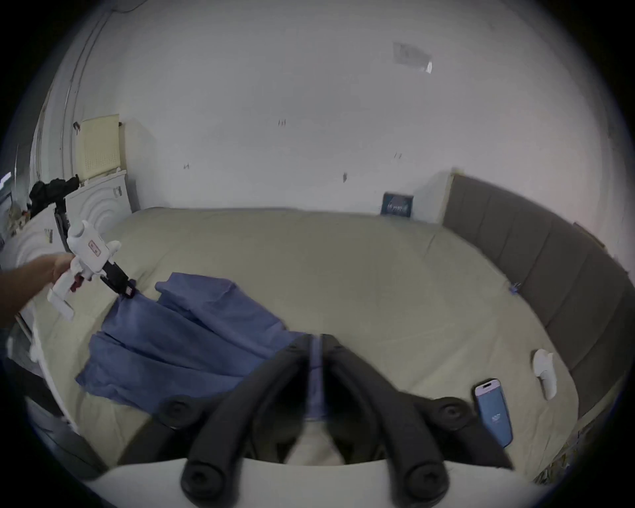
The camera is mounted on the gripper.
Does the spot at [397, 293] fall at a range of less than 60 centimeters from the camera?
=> yes
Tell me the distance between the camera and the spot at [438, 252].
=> Roughly 58.2 centimeters from the viewpoint.
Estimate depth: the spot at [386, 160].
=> Around 86.2 centimeters.
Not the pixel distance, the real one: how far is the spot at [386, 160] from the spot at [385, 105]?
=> Close to 30.2 centimeters.
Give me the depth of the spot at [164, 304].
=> The spot at [164, 304] sits about 31.4 centimeters away.
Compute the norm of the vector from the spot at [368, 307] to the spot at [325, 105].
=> Around 92.7 centimeters.
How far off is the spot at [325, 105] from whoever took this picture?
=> 74.4 centimeters.
